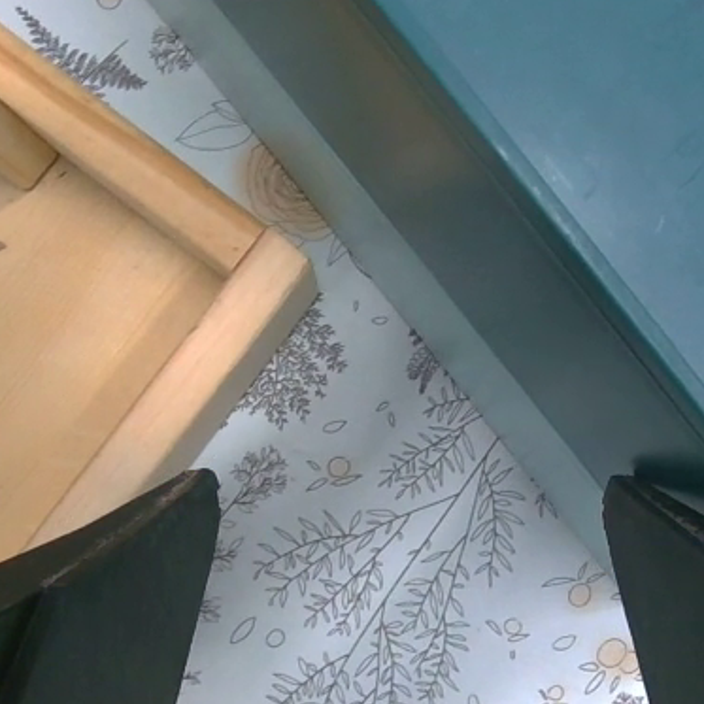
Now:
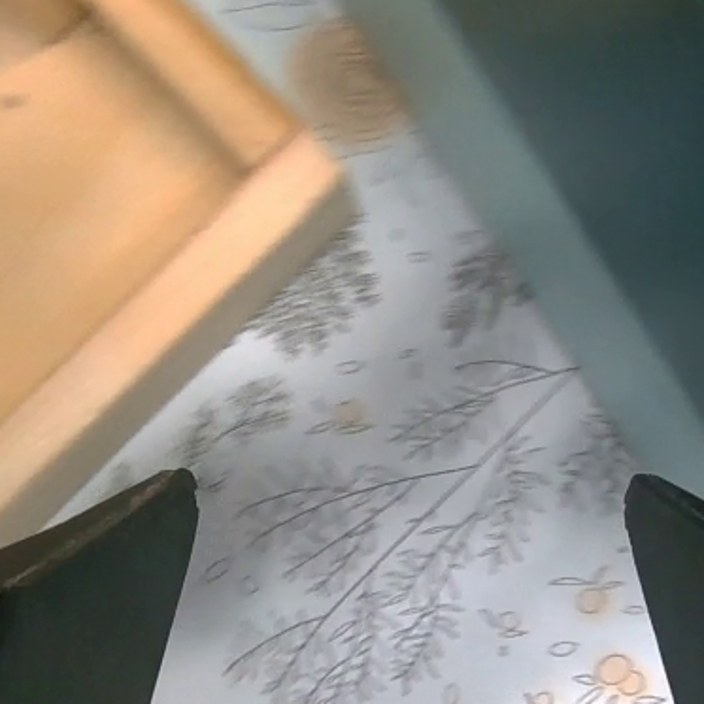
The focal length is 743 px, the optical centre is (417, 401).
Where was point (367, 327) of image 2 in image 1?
[342, 389]
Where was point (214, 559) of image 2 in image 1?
[239, 620]
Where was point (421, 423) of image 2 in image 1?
[405, 465]
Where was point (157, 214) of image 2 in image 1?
[143, 321]
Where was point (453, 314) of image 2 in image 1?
[416, 365]
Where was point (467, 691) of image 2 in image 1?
[487, 698]
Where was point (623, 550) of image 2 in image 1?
[599, 544]
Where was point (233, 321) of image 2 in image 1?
[228, 402]
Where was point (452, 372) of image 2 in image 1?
[423, 416]
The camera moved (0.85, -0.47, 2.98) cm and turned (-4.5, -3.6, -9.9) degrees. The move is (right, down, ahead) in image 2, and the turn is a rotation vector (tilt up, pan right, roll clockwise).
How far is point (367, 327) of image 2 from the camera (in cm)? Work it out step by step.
In image 1: (342, 389)
Lens distortion: small
Corrected for the turn = (342, 389) rotated by (4.5, 3.6, 9.9) degrees = (397, 322)
Parallax in x = 397 - 367 = 30 px
Pixels from centre = 397 - 417 = -20 px
Depth = (focal length * move right - pixels from centre * move ahead) / parallax = (743 * 0.85 - (-20) * 2.98) / 30 = (631.55 - (-59.6)) / 30 = 691.15 / 30 = 23.0 cm
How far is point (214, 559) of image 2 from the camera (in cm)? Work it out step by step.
In image 1: (239, 620)
Lens distortion: small
Corrected for the turn = (239, 620) rotated by (4.5, 3.6, 9.9) degrees = (261, 527)
Parallax in x = 261 - 214 = 47 px
Pixels from centre = 261 - 417 = -156 px
Depth = (focal length * move right - pixels from centre * move ahead) / parallax = (743 * 0.85 - (-156) * 2.98) / 47 = (631.55 - (-464.88)) / 47 = 1096.43 / 47 = 23.3 cm
